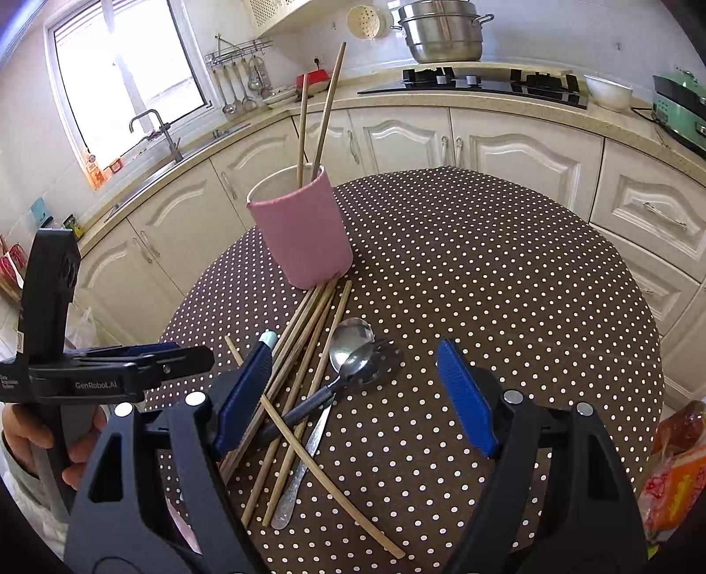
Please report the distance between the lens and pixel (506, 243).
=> Pixel (506, 243) lies at roughly 22.9 cm from the camera.
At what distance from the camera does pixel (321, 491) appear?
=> The estimated depth of pixel (321, 491) from the camera is 12.5 cm.
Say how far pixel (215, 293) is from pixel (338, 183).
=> distance from pixel (215, 293) to pixel (338, 183) is roughly 89.5 cm
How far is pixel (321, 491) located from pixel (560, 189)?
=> The estimated distance from pixel (560, 189) to pixel (321, 491) is 62.6 cm.
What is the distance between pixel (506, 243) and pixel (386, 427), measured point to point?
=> A straight line from pixel (506, 243) to pixel (386, 427) would be 19.2 cm long.
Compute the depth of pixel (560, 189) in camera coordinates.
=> From the lens, pixel (560, 189) is about 43.2 cm away.
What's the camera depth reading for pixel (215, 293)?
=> The depth at pixel (215, 293) is 29.1 cm.
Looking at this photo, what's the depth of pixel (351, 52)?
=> Measured from the camera, pixel (351, 52) is 104.6 cm away.
